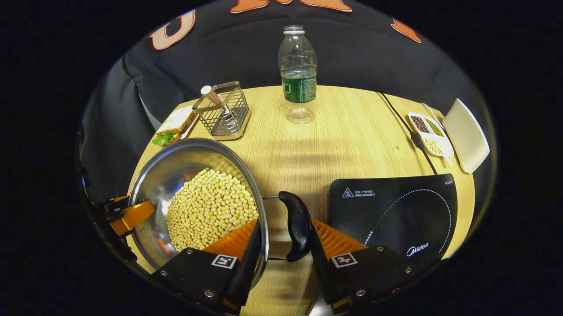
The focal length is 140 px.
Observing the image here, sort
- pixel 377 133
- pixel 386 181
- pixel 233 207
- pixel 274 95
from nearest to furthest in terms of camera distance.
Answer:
pixel 386 181 < pixel 233 207 < pixel 377 133 < pixel 274 95

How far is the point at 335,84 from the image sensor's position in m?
0.422

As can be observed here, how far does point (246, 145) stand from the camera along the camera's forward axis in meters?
0.251

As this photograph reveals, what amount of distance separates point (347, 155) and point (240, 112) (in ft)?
0.770

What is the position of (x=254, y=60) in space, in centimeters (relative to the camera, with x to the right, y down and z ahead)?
(-10.2, -40.7, 37.1)

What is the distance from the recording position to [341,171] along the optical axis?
0.672 ft

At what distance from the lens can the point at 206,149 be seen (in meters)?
0.181

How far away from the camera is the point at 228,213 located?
6.83 inches

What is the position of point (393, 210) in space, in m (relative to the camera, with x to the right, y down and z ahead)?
(0.132, 0.066, 0.120)

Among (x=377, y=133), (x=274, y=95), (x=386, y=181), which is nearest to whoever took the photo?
(x=386, y=181)

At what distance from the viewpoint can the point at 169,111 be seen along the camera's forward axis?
20.67 inches

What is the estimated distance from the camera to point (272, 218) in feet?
0.579

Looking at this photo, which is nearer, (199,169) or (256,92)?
(199,169)

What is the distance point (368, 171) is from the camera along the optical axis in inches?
7.85

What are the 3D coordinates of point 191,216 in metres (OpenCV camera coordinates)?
(-0.145, 0.100, 0.175)

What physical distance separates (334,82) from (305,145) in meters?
0.374

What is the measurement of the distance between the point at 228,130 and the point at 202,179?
0.116 meters

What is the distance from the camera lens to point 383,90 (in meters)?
0.377

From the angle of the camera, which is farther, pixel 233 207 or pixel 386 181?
pixel 233 207

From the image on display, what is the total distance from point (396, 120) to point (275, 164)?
33.5 centimetres

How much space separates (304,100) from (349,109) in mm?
146

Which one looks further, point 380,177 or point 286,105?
point 286,105

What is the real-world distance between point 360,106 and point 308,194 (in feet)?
0.937
